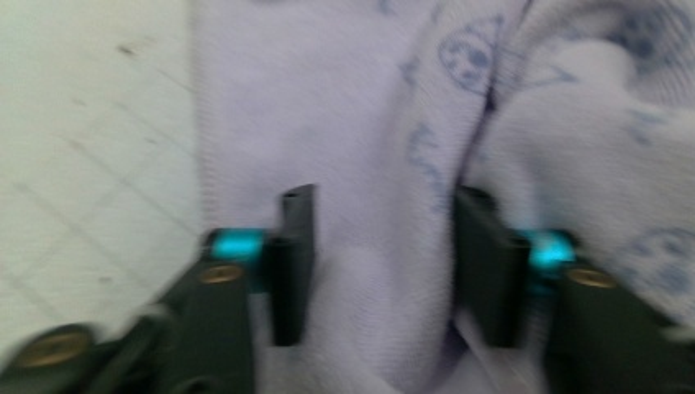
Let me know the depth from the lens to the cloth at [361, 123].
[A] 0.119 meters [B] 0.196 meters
[A] 0.119 meters
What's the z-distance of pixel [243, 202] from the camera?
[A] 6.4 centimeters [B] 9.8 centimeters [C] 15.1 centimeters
[B] 9.8 centimeters
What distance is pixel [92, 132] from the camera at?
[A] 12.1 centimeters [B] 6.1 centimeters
[A] 12.1 centimeters
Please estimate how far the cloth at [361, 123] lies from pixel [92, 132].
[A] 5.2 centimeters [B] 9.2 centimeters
[B] 9.2 centimeters
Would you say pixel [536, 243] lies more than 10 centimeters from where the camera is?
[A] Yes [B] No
[B] No
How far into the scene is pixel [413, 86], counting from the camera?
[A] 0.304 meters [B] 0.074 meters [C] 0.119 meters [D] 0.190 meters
[C] 0.119 meters
